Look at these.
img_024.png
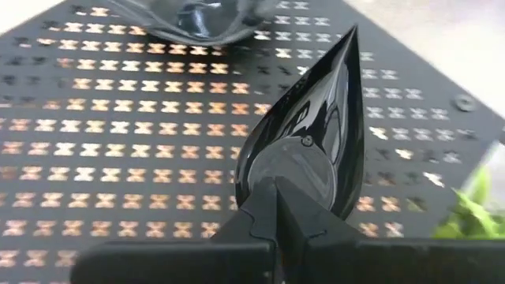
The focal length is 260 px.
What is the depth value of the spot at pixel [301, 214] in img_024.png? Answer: Approximately 7.2 cm
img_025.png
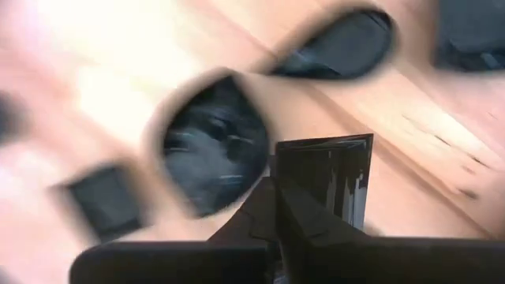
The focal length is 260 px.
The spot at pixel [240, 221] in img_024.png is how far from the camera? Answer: Approximately 6.6 cm
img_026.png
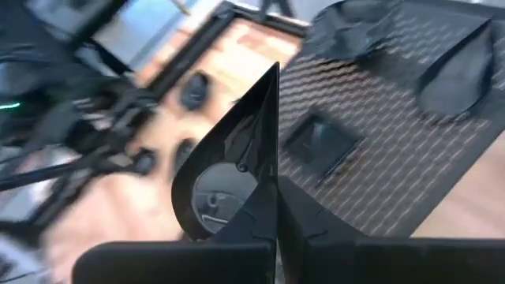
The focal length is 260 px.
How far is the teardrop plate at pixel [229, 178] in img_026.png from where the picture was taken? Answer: Approximately 12.7 cm
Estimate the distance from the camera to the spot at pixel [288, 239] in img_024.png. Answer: Approximately 8.0 cm
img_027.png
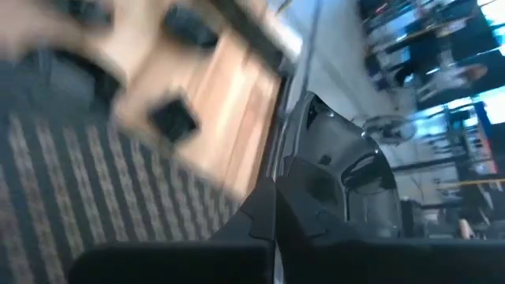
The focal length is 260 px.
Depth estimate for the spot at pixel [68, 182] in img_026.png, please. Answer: Approximately 62.8 cm
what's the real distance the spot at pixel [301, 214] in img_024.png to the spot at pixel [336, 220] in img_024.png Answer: Approximately 1.0 cm
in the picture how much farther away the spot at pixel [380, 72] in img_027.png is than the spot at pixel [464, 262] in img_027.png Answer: Approximately 382.6 cm
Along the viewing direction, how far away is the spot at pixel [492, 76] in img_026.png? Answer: Approximately 21.8 cm
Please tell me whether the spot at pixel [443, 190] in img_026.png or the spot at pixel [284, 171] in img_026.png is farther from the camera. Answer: The spot at pixel [284, 171] in img_026.png
